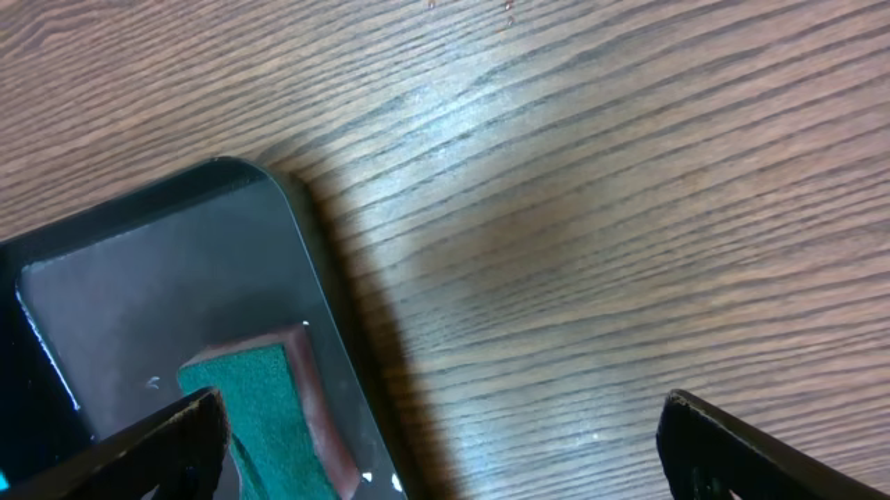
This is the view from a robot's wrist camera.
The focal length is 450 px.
- Is the sponge within a radius of 30 cm around the gripper fingertips? (Y/N)
- Y
- How much reach is still needed along the approach axis to get level with the black tray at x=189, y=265 (cm)?
- ~12.7 cm
- Determine the left-right offset of the black tray from the fingertips. Give it in cm.
- left: 12.6 cm
